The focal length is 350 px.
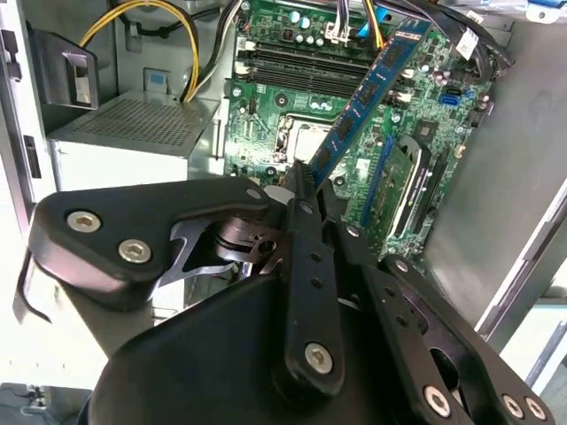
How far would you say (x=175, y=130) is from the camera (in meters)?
0.254

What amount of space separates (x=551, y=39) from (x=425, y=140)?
123mm

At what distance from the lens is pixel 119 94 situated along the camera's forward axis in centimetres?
33.8

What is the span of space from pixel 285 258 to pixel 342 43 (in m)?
0.269

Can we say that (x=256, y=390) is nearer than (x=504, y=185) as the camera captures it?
Yes

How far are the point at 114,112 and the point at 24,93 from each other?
83mm

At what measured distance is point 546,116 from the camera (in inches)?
10.47

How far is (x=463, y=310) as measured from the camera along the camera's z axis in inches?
13.28

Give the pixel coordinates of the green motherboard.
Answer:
[267, 125]

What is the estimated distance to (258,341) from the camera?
0.238ft

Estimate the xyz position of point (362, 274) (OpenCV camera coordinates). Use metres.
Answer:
(0.023, 0.019, 0.101)

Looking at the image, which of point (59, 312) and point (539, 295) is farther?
point (539, 295)

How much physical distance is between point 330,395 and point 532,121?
0.307 meters

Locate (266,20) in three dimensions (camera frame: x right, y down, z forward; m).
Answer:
(-0.014, -0.163, 0.300)

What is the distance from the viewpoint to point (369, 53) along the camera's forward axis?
12.24 inches

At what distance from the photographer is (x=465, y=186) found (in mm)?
356

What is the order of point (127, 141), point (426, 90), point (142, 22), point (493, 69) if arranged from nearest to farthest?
point (127, 141) < point (493, 69) < point (142, 22) < point (426, 90)

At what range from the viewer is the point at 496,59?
27.6 cm
